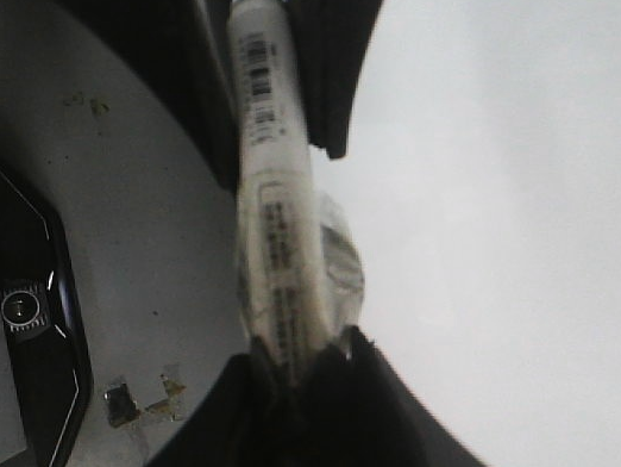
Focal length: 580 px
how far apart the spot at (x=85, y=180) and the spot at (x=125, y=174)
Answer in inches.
Looks like 2.7 inches.
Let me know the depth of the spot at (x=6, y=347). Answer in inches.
Roughly 31.5 inches.
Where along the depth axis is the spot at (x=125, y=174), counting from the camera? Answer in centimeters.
Maybe 105.1 centimeters.
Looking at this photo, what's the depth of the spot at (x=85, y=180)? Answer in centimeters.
I'd say 102.8 centimeters.
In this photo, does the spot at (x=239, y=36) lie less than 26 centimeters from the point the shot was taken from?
Yes
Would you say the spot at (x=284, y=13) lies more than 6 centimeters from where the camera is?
Yes
